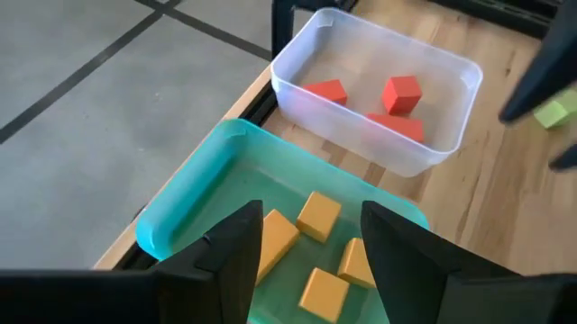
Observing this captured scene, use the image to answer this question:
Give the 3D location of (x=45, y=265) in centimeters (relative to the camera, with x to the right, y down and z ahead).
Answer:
(-87.6, 36.0, 103.2)

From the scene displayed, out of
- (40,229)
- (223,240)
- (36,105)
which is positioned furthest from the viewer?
(36,105)

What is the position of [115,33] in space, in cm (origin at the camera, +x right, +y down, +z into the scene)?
(-98.7, -74.1, 163.4)

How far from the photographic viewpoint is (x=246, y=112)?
1.034 ft

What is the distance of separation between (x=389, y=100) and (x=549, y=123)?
18.8 centimetres

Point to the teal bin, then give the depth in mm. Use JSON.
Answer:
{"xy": [195, 194], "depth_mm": 257}

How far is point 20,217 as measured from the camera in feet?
3.647

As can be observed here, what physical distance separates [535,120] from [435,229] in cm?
20.4

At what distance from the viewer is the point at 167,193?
0.726 ft

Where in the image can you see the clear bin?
(379, 67)

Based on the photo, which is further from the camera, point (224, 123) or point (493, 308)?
point (224, 123)

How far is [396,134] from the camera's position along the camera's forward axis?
25.0cm

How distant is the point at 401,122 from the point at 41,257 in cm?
131.0

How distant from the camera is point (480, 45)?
40.8 centimetres

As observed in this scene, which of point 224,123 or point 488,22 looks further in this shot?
point 488,22

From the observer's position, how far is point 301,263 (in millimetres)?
257

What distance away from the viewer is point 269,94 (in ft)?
1.086

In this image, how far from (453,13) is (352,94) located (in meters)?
0.245

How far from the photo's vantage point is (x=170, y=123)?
135.0cm
